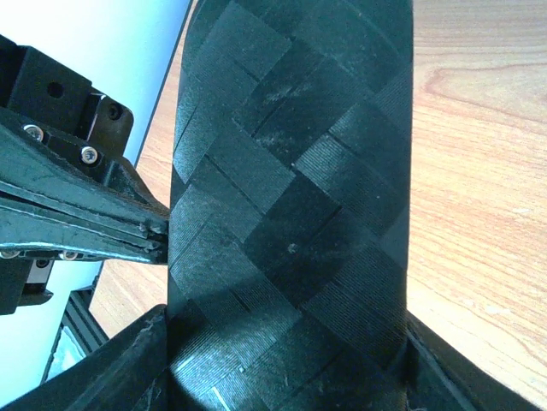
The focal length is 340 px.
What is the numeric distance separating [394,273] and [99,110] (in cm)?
13.6

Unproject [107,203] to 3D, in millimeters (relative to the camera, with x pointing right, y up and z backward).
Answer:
(-45, 0, -90)

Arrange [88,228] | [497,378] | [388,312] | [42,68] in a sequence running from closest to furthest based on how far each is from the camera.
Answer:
[388,312] → [88,228] → [42,68] → [497,378]

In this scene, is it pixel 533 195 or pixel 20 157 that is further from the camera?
pixel 533 195

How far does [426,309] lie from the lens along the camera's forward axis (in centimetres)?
28.4

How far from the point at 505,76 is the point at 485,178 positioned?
85mm

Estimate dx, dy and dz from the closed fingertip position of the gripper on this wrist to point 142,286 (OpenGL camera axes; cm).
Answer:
(-20.7, -9.6, -42.6)

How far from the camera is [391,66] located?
0.228ft

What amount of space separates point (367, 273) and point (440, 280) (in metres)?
0.251

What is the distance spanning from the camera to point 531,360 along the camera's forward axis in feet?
0.786

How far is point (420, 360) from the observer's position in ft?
0.208

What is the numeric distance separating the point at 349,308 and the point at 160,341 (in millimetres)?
41

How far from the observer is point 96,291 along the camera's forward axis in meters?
0.600

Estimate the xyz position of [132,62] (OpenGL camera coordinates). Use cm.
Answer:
(-24.8, 24.8, -58.2)

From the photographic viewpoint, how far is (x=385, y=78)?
69 millimetres

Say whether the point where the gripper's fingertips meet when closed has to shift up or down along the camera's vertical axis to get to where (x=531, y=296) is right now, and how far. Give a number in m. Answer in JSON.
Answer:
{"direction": "down", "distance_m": 0.036}

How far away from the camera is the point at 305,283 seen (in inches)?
2.68

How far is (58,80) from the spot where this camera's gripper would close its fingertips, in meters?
0.128

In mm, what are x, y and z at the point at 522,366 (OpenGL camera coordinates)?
(182, -118, -242)

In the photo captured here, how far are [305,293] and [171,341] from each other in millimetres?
30

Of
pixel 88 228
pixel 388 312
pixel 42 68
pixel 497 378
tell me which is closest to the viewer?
pixel 388 312

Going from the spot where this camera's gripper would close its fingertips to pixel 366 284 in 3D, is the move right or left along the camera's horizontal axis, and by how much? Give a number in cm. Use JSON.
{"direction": "right", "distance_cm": 1.7}

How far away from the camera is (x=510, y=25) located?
0.274m

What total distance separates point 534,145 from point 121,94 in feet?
1.962

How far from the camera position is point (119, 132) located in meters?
0.152

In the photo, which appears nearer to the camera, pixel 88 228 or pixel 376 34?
pixel 376 34

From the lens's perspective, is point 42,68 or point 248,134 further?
point 42,68
